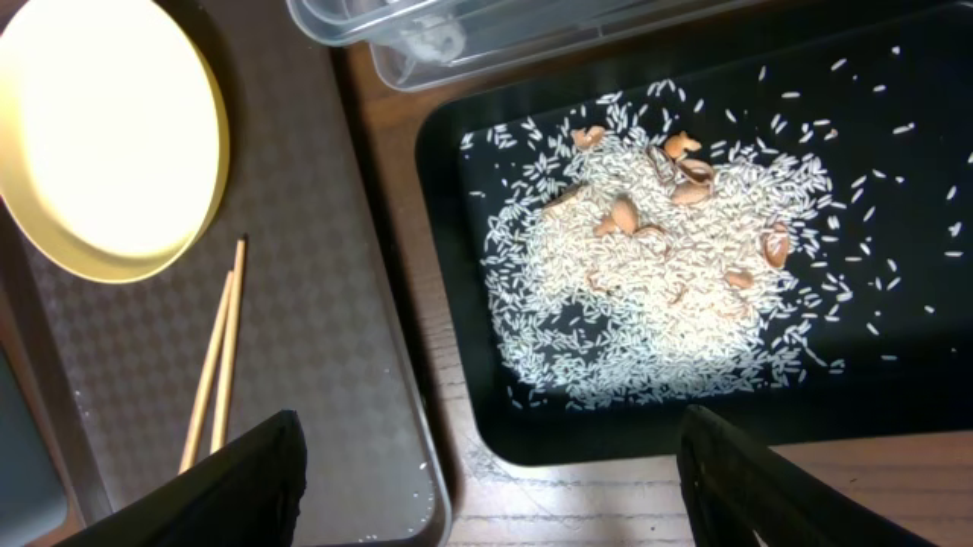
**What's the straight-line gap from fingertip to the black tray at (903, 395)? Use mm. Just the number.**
244

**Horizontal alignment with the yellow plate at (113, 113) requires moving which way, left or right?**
left

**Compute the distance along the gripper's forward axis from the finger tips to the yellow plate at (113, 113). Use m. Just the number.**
0.264

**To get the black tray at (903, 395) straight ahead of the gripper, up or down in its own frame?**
down

